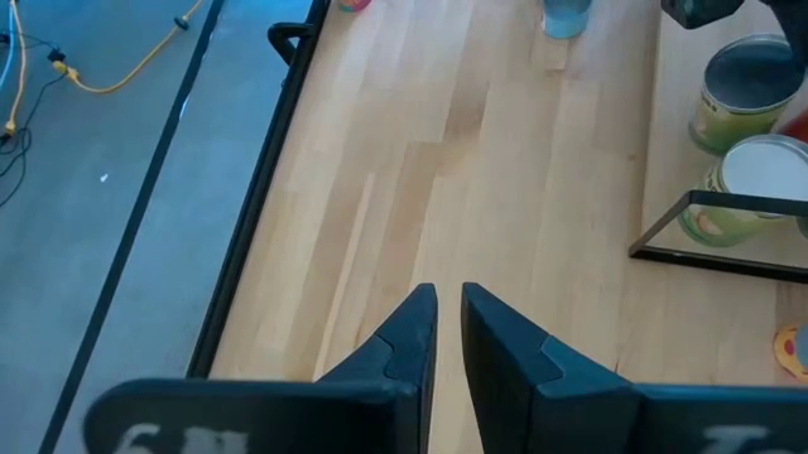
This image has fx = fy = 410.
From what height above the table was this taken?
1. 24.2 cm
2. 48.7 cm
2.
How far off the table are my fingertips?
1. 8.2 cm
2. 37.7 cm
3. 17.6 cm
2.
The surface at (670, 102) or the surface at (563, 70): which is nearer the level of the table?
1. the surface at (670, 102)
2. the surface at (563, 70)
2.
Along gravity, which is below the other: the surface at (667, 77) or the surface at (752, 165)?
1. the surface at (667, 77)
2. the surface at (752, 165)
1.
